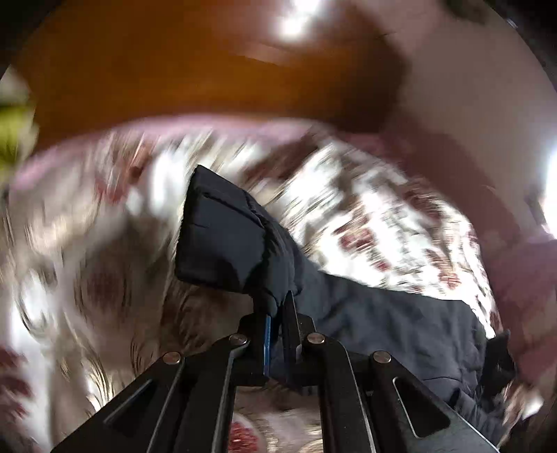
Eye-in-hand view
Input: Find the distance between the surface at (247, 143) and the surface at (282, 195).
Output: 16.6 centimetres
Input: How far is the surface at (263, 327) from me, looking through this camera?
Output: 8.9 centimetres
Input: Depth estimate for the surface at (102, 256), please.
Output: 14.1 centimetres
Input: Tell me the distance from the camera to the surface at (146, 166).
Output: 19.6 centimetres
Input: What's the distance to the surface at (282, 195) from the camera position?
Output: 27.5 centimetres
